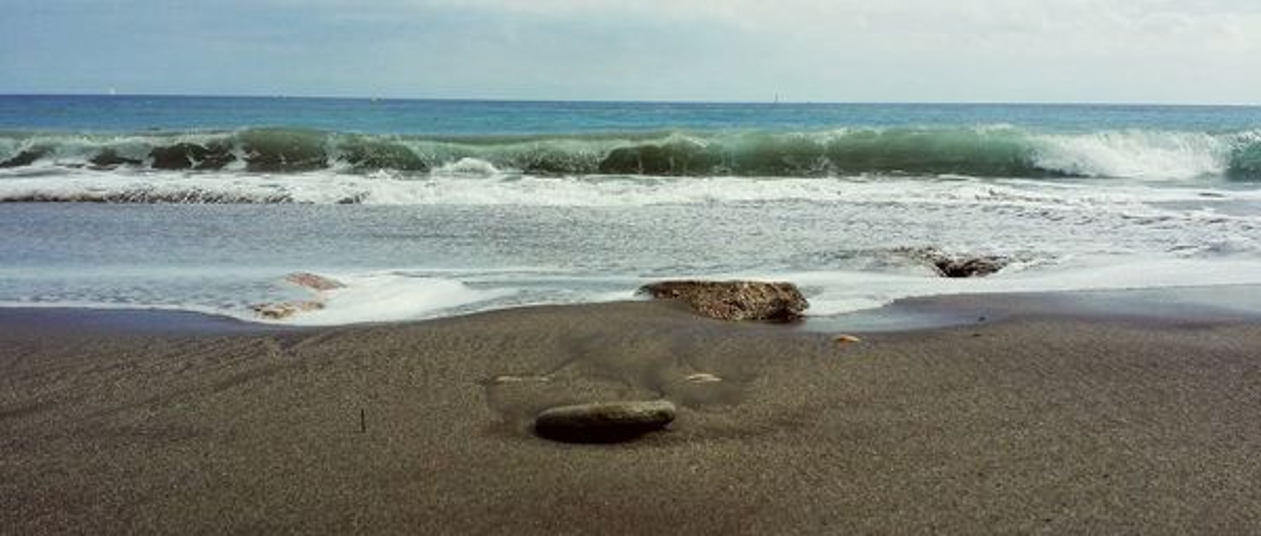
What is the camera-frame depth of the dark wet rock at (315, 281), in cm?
642.4
